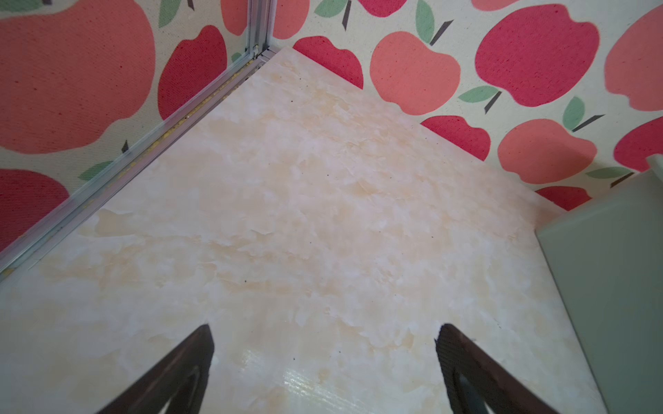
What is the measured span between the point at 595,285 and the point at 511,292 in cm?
12.4

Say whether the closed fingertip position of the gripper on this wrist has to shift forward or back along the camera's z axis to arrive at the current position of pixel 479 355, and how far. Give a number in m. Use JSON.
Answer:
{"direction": "back", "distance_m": 0.020}

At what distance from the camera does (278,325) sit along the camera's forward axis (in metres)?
0.244

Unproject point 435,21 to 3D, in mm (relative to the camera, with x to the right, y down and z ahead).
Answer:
(199, -309, 422)

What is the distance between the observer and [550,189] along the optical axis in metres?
0.570

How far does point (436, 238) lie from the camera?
0.381 m

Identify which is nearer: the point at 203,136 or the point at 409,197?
the point at 203,136

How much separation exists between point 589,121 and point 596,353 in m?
0.394

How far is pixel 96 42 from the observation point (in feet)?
0.766

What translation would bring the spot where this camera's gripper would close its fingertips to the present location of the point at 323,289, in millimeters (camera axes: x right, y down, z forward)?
(-3, 47, 183)

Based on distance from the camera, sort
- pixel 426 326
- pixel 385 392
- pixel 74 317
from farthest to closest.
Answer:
pixel 426 326
pixel 385 392
pixel 74 317

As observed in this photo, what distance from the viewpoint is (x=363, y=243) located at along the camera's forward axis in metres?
0.329

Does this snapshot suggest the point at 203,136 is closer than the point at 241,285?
No

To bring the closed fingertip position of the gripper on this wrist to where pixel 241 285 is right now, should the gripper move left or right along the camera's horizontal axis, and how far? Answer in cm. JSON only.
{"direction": "left", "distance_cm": 9.1}

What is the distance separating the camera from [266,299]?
0.828ft

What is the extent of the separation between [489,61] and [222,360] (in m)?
0.603

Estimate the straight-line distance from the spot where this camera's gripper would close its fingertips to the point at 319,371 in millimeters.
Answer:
180

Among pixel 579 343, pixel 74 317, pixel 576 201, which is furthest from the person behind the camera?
pixel 576 201

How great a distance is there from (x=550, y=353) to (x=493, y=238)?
0.562 ft

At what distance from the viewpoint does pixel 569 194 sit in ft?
1.852

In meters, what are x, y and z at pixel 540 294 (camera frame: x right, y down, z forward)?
(0.365, 0.147, 0.395)

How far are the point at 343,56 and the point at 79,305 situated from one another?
1.803 ft

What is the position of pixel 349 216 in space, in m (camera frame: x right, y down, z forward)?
(0.035, 0.019, 0.344)

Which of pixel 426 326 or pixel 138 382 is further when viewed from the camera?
pixel 426 326

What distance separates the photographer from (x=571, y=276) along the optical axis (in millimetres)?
399

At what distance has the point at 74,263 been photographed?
0.702ft

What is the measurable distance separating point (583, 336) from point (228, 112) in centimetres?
65.1
